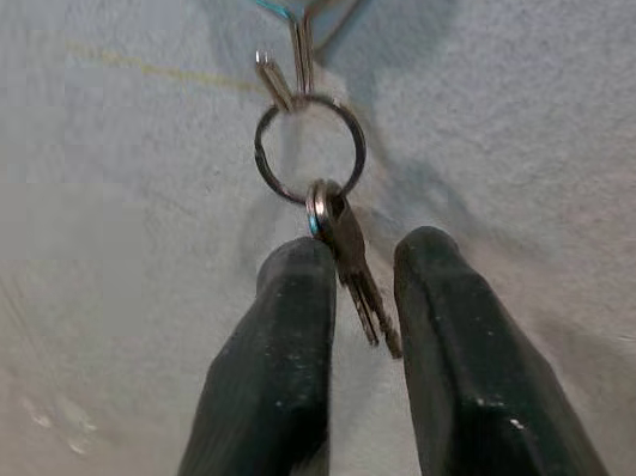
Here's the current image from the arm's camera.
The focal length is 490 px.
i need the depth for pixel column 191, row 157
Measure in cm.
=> 14.8
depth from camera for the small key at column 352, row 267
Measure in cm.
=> 13.0
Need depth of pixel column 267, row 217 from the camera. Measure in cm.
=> 14.5
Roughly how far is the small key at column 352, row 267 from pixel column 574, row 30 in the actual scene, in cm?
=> 7.4
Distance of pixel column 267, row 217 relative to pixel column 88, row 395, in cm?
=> 17.0
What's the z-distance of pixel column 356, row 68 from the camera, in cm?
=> 11.2
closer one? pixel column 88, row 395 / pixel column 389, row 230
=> pixel column 389, row 230
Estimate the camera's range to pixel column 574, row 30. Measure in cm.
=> 9.2
